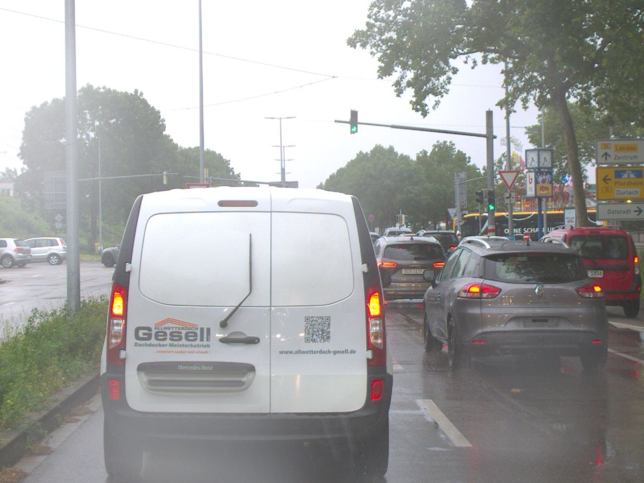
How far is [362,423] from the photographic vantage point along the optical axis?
8302 millimetres

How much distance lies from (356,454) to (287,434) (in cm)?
64

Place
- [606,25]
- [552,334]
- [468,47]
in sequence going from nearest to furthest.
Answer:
1. [552,334]
2. [606,25]
3. [468,47]

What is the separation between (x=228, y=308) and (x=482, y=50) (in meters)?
35.5

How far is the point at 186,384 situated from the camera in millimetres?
8285

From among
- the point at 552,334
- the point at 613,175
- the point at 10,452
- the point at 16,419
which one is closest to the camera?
the point at 10,452

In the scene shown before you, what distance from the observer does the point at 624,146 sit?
40950 millimetres

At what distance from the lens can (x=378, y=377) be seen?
835cm

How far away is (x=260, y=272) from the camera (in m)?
8.31

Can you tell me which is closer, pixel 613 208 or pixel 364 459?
pixel 364 459

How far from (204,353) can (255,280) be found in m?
0.50

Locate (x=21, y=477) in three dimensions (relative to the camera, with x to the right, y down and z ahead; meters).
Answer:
(-1.86, 1.45, 8.99)

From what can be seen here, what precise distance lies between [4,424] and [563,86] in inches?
1436

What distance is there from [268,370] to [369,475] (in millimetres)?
827

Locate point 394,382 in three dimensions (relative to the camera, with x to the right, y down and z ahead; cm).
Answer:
(42, 80, 835)

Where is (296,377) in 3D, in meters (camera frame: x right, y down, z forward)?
(-0.15, 0.77, 8.32)

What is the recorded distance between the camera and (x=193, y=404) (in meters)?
8.28

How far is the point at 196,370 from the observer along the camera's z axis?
829cm

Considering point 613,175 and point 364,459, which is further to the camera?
point 613,175

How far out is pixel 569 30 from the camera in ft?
105

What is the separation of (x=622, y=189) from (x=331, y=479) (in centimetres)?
3380

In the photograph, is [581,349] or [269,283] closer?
[269,283]

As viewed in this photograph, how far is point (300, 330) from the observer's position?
327 inches
